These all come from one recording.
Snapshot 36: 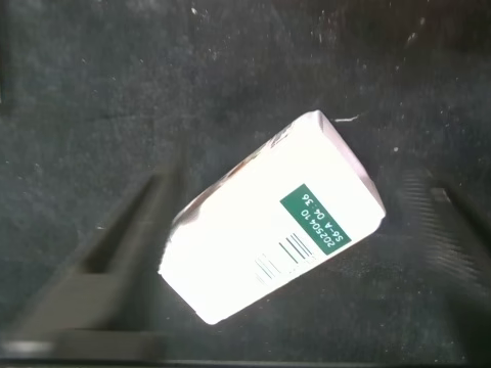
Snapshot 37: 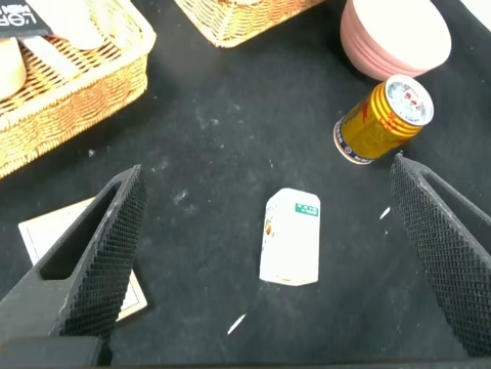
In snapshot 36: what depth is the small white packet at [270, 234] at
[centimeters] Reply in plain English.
10.9 cm or so.
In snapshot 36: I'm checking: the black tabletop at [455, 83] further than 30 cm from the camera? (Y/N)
N
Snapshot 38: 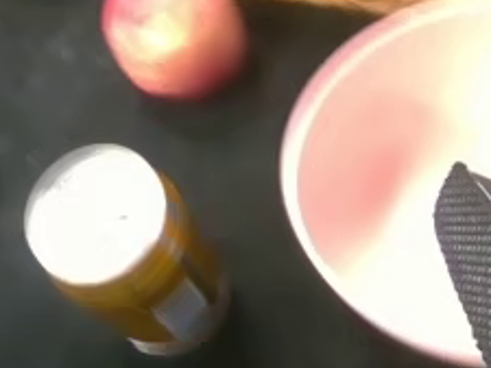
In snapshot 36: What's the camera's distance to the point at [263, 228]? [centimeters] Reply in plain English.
Roughly 10.9 cm.
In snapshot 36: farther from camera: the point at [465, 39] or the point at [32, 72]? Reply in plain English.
I'd go with the point at [32, 72].
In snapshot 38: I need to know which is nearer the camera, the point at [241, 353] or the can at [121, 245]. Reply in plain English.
the can at [121, 245]
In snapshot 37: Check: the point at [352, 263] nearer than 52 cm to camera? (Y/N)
Y
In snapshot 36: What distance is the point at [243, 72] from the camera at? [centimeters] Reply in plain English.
Its depth is about 13.2 cm.
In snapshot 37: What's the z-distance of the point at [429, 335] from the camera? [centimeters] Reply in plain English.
Approximately 34.2 cm.
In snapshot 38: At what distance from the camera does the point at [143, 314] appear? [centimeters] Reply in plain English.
Looks like 29.3 cm.
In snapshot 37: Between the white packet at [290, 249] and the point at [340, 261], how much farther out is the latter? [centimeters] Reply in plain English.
5.8 cm.
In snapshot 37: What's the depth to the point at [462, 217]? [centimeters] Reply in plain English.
Maybe 9.6 cm.
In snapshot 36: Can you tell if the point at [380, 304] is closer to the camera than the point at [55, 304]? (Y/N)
N
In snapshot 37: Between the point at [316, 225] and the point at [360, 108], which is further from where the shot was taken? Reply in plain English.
That would be the point at [360, 108].
